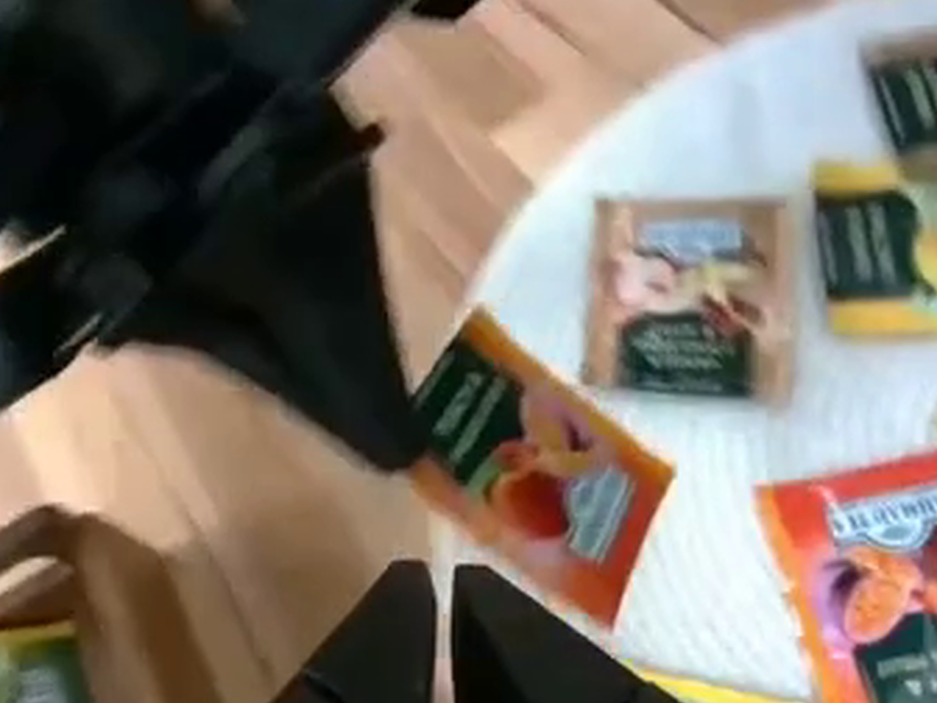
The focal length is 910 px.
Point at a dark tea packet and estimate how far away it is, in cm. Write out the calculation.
Pixel: (690, 305)
Edges: (592, 301), (790, 301)
Size in pixels = 790 - 592 = 198 px
Physical size ≈ 6.3 cm
Depth = focal length * physical size / size in pixels = 910 * 6.3 / 198 = 29.0 cm
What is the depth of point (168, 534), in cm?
32.9
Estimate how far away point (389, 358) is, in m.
0.22
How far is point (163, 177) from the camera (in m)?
0.19
